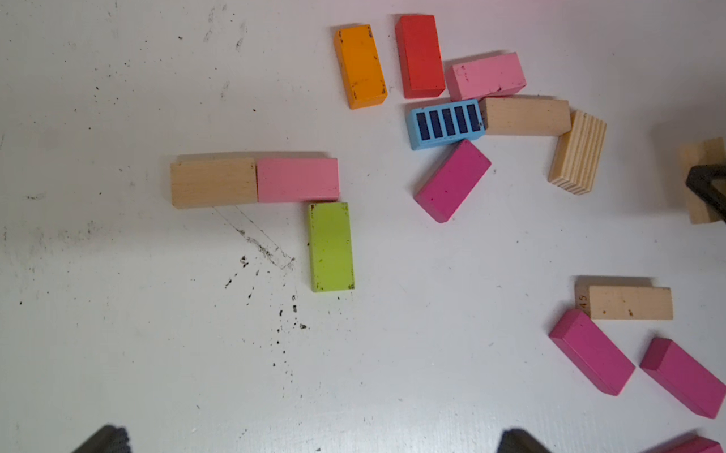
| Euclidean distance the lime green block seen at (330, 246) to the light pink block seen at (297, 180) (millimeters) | 51 |
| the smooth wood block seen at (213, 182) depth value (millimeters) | 255 |
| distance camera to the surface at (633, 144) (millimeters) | 365 |
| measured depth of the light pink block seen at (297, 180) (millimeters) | 270 |
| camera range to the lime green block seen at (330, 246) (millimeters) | 269 |
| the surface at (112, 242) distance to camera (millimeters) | 244 |
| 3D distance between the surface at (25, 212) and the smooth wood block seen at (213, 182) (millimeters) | 130 |
